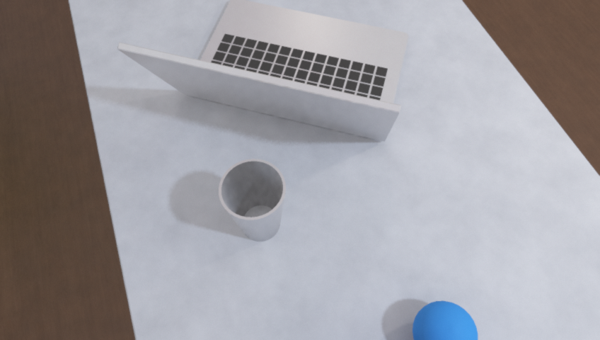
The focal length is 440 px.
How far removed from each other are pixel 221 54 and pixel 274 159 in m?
0.198

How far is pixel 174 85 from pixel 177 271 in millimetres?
248

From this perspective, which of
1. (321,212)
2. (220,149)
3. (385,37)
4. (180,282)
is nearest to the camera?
(180,282)

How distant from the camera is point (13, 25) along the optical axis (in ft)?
5.685

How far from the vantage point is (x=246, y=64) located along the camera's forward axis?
0.667m

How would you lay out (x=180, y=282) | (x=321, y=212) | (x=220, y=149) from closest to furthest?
(x=180, y=282)
(x=321, y=212)
(x=220, y=149)

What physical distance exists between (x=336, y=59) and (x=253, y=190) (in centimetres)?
26.2

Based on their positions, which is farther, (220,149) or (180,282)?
(220,149)

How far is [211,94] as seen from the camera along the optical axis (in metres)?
0.593

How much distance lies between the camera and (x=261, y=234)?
1.689ft

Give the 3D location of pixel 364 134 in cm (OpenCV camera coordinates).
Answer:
(8.8, -4.8, 59.9)

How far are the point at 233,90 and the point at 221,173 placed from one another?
127 millimetres

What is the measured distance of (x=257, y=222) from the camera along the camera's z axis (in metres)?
0.466

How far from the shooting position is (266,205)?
56.8cm

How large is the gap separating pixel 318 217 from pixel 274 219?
0.097m

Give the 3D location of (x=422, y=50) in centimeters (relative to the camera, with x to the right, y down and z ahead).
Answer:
(19.5, -18.9, 69.4)

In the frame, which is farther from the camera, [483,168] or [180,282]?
[483,168]

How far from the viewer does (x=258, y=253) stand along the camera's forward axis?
544 mm

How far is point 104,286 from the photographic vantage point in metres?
1.259

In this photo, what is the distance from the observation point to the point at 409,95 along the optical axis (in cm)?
65.3

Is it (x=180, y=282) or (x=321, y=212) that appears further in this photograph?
(x=321, y=212)

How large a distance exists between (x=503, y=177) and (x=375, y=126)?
20.7cm

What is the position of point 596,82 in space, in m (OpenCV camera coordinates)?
(1.073, -0.317, 1.582)
